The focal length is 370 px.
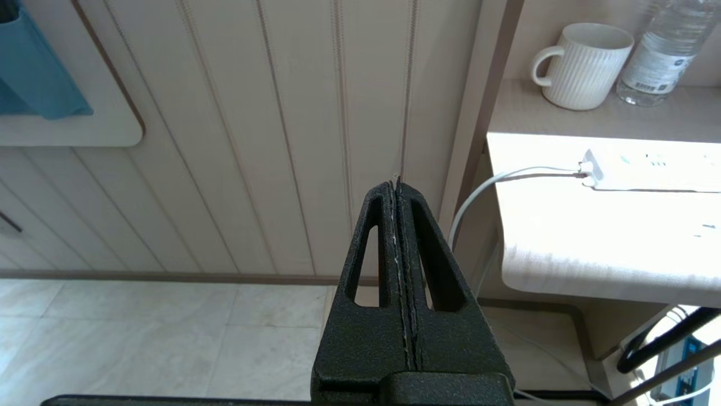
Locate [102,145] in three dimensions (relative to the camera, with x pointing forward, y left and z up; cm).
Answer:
(73.8, 52.9, 13.4)

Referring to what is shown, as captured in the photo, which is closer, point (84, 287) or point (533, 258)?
point (533, 258)

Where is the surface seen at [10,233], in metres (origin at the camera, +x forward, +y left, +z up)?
(1.008, 0.979, -0.064)

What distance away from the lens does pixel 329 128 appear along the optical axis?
0.700 metres

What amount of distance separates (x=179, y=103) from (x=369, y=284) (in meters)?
0.723

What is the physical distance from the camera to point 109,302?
1.107 m

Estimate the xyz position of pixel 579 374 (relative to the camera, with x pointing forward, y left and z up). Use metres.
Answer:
(0.944, -0.572, -0.429)

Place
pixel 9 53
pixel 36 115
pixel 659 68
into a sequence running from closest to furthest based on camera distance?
pixel 659 68, pixel 9 53, pixel 36 115

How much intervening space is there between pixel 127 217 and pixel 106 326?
0.381 metres

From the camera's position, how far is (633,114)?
512mm

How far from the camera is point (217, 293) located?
1.097 m

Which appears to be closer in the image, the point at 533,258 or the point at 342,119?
the point at 533,258

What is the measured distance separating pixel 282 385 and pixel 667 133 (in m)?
0.934

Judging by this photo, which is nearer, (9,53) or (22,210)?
(9,53)

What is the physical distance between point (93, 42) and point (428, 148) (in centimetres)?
60.4

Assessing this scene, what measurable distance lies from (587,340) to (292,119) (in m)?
0.971

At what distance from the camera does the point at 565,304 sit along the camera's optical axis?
106.5 centimetres

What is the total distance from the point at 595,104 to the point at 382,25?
1.089 ft

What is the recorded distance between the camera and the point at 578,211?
400 millimetres

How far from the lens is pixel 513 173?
436 millimetres

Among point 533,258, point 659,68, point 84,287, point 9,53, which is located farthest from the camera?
point 84,287

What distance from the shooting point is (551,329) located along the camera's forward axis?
102.3cm

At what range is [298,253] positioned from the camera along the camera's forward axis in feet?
3.310
